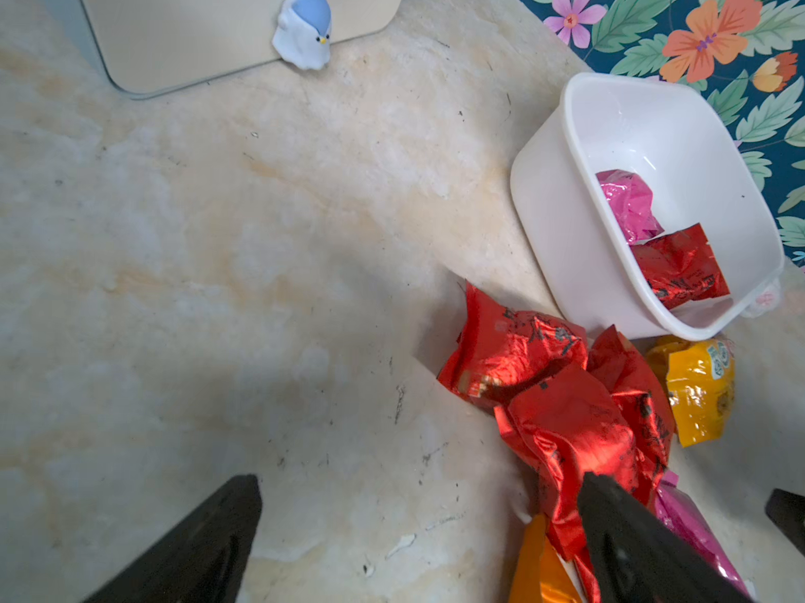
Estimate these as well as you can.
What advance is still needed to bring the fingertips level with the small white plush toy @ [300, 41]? 13.9 cm
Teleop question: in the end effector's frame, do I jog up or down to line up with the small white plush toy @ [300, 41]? Up
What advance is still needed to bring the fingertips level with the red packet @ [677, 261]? 16.6 cm
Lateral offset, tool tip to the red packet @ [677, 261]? 17.7 cm right
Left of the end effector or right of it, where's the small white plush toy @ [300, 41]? Left
